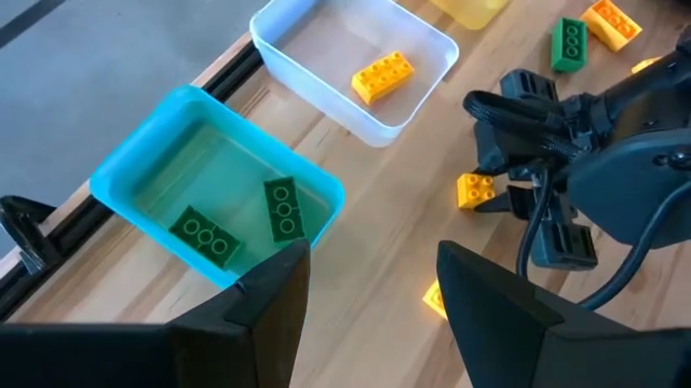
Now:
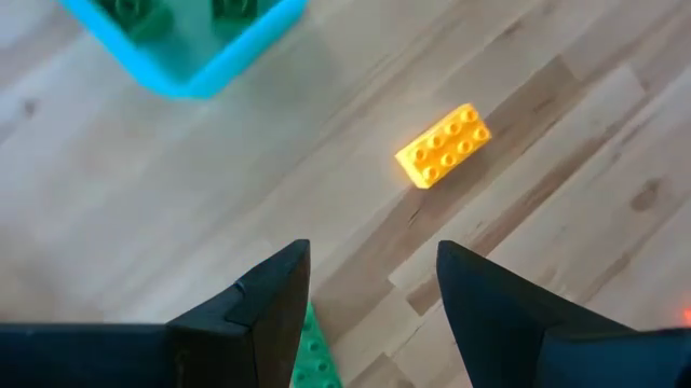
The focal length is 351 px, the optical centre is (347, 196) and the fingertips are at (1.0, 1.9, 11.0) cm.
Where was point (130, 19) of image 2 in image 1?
[222, 257]
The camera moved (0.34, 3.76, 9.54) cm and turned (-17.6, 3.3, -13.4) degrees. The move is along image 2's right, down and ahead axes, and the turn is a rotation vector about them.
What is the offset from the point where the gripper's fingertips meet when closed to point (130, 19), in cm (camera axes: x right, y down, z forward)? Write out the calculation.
Same point in image 1: (222, 257)
Lens distortion: small
Corrected for the turn = (222, 257) rotated by (17.6, -3.3, 13.4) degrees = (199, 115)
Shift in y = 115 − 19 = 96 px
Pixels from centre = 115 − 196 = -81 px
Depth = (focal length × move down − pixels from centre × move ahead) ÷ shift = (351 × 3.76 − (-81) × 9.54) ÷ 96 = (1319.76 − (-772.74)) ÷ 96 = 2092.5 ÷ 96 = 21.8 cm
Right of the camera ≈ -13.7 cm
Down from the camera ≈ -11.2 cm
From the fingertips = (right, down, depth) − fingertips = (-13.7, -11.2, 21.8) − (1.0, 1.9, 11.0) = (-14.7, -13.1, 10.8) cm
Would closing now pinch that exact spot? no
